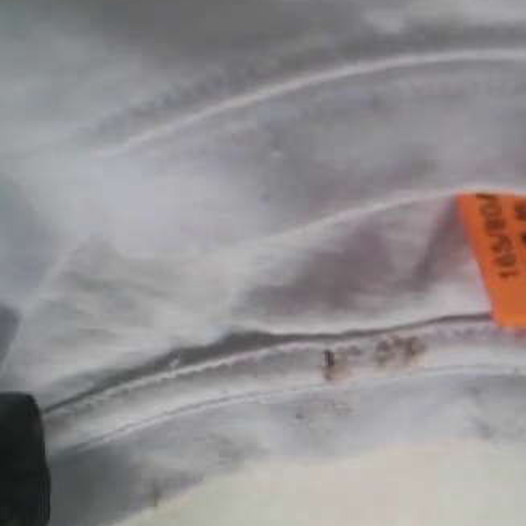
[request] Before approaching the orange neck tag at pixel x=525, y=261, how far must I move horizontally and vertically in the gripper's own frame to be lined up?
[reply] right by 24 millimetres, up by 28 millimetres
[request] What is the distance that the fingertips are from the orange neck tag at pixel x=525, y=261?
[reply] 37 millimetres
